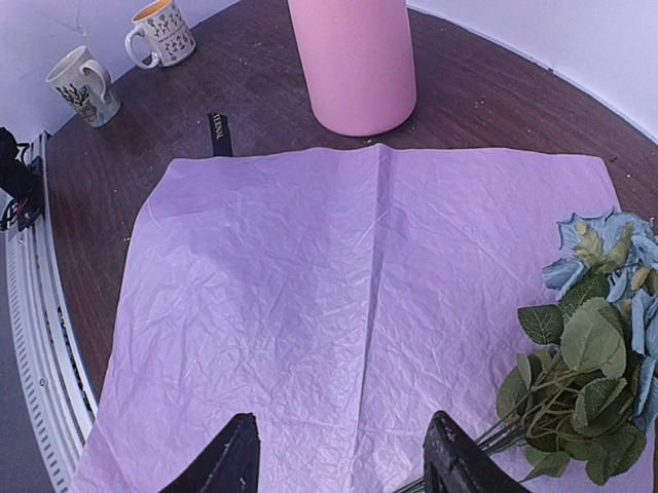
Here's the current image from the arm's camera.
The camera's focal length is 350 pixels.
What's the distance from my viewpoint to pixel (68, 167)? 48.5 centimeters
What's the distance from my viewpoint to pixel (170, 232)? 33.8 centimeters
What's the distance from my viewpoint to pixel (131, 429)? 26.3 centimeters
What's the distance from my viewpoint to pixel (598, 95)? 36.2 centimeters
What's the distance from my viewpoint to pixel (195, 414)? 26.4 centimeters
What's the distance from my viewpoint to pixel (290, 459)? 23.7 centimeters
